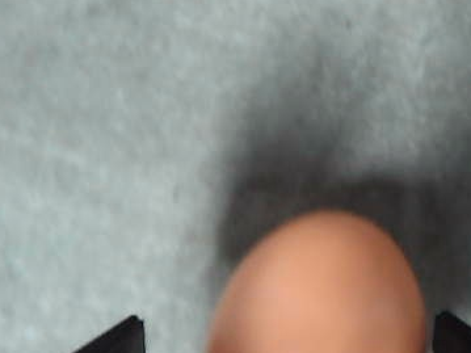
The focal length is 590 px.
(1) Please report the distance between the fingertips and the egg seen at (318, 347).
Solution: About 2.0 cm
